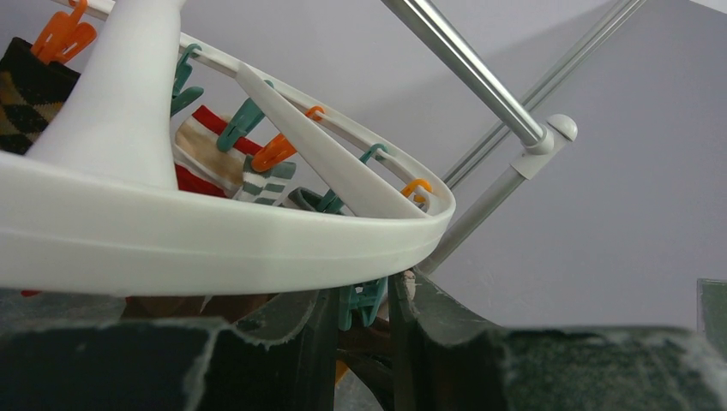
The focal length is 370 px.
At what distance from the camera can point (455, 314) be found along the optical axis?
0.264 ft

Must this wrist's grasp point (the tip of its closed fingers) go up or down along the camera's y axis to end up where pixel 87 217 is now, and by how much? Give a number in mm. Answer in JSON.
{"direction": "up", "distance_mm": 17}

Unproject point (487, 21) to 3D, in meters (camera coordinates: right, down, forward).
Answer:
(0.203, -0.320, 0.635)

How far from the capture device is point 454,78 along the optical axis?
2.226ft

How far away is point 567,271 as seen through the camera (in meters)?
0.681

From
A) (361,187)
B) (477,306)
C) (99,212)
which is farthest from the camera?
(477,306)

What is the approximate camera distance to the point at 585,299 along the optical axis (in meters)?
0.651

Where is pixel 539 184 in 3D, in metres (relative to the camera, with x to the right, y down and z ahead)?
(0.348, -0.046, 0.754)

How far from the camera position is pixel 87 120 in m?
0.104

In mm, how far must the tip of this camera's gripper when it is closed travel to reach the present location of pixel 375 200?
22

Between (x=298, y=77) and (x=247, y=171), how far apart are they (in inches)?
10.58

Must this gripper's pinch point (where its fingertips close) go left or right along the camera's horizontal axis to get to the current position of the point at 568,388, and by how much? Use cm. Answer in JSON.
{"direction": "right", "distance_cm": 1.8}

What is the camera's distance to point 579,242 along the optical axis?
682 mm

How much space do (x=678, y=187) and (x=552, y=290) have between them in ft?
0.881

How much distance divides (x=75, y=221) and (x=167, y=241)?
15mm

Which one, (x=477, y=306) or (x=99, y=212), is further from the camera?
(x=477, y=306)

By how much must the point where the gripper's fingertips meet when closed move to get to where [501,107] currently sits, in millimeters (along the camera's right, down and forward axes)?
(105, -96, 139)

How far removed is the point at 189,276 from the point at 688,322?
73.1cm

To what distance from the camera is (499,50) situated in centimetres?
68.8

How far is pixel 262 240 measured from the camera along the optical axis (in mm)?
80

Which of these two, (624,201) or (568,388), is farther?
(624,201)

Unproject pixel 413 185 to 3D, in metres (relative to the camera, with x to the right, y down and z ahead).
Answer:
(0.025, -0.012, 0.210)

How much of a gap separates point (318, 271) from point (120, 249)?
42mm

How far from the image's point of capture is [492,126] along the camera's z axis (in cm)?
81.8

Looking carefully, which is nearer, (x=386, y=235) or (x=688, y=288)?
(x=386, y=235)

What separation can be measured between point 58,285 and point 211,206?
0.092 ft

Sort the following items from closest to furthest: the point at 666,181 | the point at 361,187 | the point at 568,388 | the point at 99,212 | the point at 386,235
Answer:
the point at 568,388 < the point at 99,212 < the point at 386,235 < the point at 361,187 < the point at 666,181
